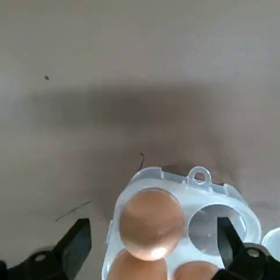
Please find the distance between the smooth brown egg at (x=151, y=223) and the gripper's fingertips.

2.0 centimetres.

